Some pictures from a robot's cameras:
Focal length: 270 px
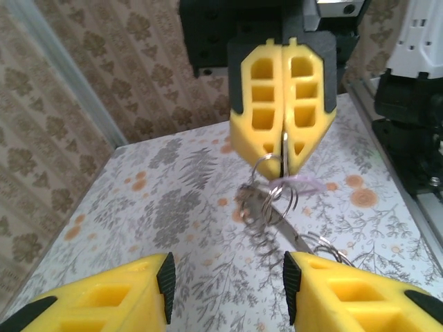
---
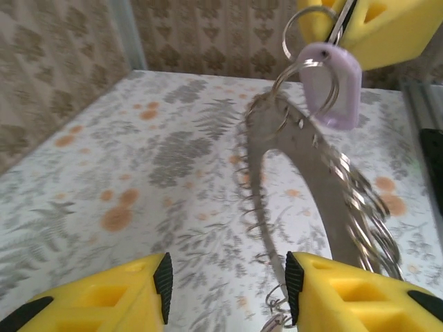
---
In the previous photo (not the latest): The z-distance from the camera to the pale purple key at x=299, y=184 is 133 millimeters.
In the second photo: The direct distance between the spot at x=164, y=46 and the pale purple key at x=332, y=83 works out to 794 millimeters.
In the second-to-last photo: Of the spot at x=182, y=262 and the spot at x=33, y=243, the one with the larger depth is the spot at x=33, y=243.
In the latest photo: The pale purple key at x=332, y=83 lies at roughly 90 millimeters from the camera.
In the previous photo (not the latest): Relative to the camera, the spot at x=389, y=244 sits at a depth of 361 millimeters.
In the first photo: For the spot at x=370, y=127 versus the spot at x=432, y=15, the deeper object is the spot at x=370, y=127.
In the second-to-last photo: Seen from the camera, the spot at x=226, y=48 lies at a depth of 157 millimeters.
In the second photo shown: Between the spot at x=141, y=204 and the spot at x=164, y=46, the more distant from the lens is the spot at x=164, y=46.
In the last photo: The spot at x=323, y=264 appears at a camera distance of 79 millimeters.
